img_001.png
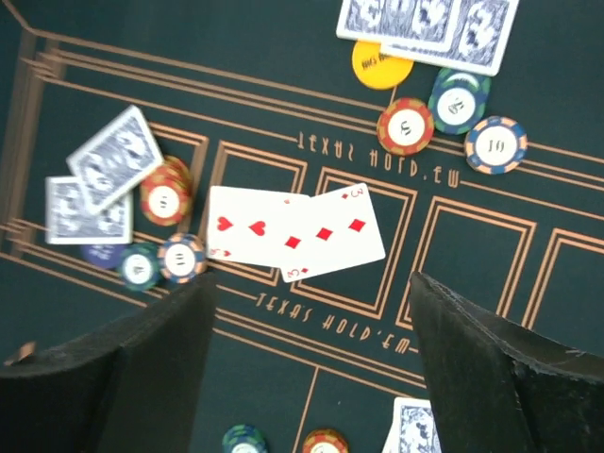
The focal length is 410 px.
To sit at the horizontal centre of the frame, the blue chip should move right.
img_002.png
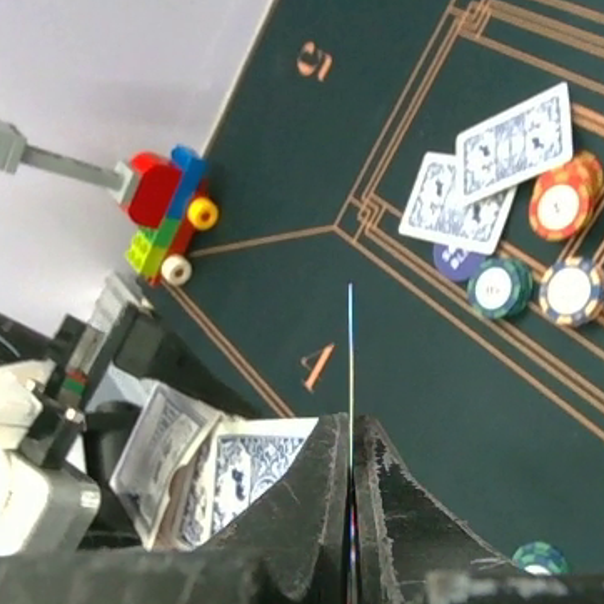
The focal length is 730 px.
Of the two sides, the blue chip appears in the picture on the right.
